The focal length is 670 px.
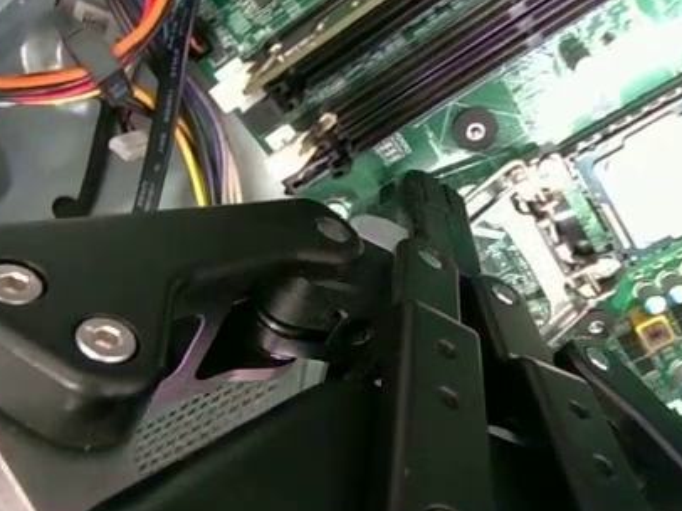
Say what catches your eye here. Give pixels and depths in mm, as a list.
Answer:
- cpu (672, 172): 167 mm
- green board (617, 57): 161 mm

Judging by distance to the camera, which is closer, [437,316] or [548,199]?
[437,316]

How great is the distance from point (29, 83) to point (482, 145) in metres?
0.108

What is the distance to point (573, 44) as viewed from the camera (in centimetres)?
16.1

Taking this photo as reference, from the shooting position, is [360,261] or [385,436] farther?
[360,261]

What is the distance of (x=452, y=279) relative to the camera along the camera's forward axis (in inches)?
4.65

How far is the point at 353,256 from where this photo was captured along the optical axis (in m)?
0.113

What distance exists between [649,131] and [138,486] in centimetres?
15.0

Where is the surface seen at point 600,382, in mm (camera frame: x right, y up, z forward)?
(44, -22, 111)

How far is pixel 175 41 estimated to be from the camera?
15.1cm

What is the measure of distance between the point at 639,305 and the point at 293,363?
0.123 metres

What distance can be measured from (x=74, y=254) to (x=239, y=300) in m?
0.032

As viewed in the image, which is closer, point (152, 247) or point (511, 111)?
point (152, 247)

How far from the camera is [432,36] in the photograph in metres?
0.159

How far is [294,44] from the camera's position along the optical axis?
0.149 m

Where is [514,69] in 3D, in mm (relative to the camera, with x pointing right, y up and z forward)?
(44, 47, 165)

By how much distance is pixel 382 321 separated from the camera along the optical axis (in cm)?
10.4

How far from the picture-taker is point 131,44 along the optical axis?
133mm
